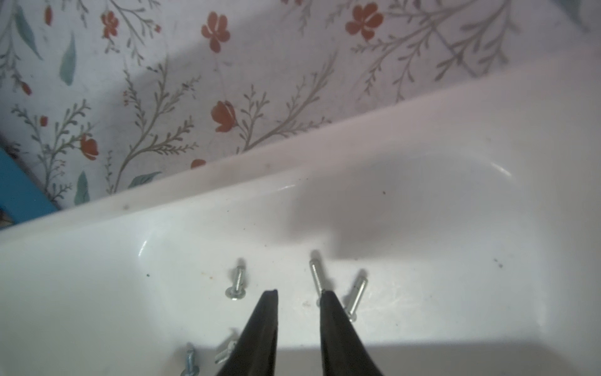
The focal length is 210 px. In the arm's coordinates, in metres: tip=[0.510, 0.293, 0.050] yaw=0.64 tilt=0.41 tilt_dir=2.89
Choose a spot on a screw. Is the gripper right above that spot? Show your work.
Screw: at (234, 293)
Where the gripper would land: (309, 275)
Gap right in the image ≈ -0.047 m
Gap up in the image ≈ -0.018 m
Image right, in the arm's axes = (cos(yaw), sin(yaw)) = (cos(0.64), sin(0.64)) = (0.802, 0.597)
Image up, in the arm's axes = (-sin(yaw), cos(yaw)) = (-0.597, 0.802)
Move = gap right * image right + gap up * image up = -0.047 * (0.802, 0.597) + (-0.018) * (-0.597, 0.802) = (-0.027, -0.042) m
Target = tip + move = (0.510, 0.293) + (-0.027, -0.042) = (0.483, 0.251) m
Distance to move = sqrt((-0.027)^2 + (-0.042)^2) = 0.050 m
Lined up (within 0.02 m)? 0.050 >= 0.02, so no
